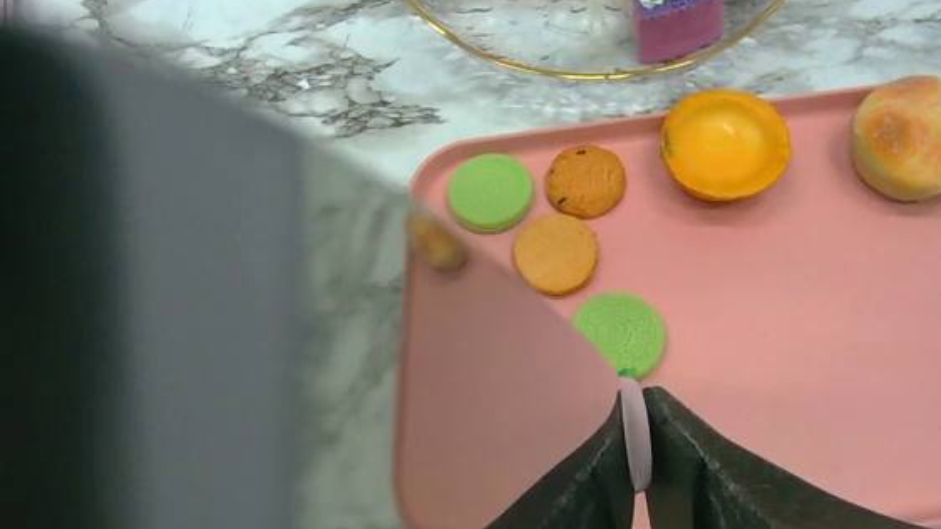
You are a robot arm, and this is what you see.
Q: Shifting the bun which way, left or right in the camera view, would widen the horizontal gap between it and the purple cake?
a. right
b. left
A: a
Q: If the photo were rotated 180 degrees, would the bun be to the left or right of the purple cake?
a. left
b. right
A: a
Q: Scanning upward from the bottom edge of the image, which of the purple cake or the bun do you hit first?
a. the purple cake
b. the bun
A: b
